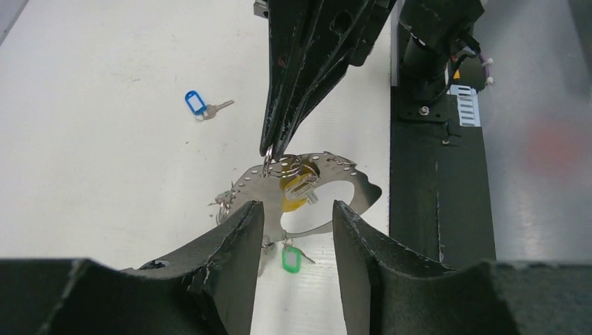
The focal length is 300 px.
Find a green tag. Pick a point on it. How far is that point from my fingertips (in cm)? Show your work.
Where the fingertips would meet: pixel (297, 207), depth ≈ 14.9 cm
Green tag: pixel (290, 252), depth ≈ 37.9 cm
Forward = object depth − fingertip depth = 37.9 − 14.9 = 23.0 cm
Right of the fingertips ≈ -1.1 cm
Down from the fingertips ≈ 8.5 cm
Straight-line distance = √(forward² + right² + down²) = √(23.0² + (-1.1)² + 8.5²) = 24.5 cm
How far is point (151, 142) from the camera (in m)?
0.451
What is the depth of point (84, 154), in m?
0.449
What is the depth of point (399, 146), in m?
0.430
